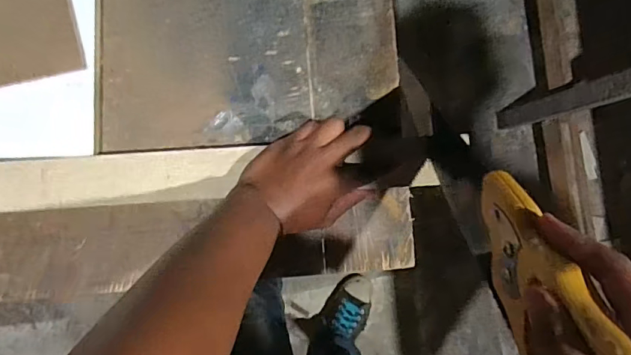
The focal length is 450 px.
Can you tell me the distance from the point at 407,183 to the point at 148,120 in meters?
0.275

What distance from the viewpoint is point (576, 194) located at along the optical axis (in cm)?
103.4

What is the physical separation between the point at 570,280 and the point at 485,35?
3.740 ft

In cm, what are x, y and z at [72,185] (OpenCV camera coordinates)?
(-23.7, 0.8, 43.8)

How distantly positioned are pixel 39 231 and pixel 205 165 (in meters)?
0.180

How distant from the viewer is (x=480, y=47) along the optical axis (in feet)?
4.086

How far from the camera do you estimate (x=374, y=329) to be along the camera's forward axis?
1.223m

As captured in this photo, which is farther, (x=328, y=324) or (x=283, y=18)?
(x=328, y=324)

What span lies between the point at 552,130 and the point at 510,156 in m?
0.221

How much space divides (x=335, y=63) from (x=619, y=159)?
3.608 feet

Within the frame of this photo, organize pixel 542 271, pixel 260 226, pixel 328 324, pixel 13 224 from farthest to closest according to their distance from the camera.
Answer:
pixel 328 324, pixel 13 224, pixel 260 226, pixel 542 271

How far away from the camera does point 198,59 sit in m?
0.469

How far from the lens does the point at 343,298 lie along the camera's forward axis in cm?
121.6

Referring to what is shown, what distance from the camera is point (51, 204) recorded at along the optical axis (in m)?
0.437

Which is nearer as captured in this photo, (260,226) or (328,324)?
(260,226)

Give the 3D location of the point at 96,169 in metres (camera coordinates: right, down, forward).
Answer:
(-0.214, -0.008, 0.439)

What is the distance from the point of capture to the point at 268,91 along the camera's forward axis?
0.465 meters

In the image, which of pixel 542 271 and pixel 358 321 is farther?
pixel 358 321

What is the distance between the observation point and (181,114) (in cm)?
46.8

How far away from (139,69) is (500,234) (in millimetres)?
380

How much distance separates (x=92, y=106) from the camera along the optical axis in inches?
17.86

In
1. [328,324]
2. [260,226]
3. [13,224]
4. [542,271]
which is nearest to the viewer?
[542,271]

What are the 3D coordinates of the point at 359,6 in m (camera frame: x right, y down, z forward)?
(0.047, -0.181, 0.469)
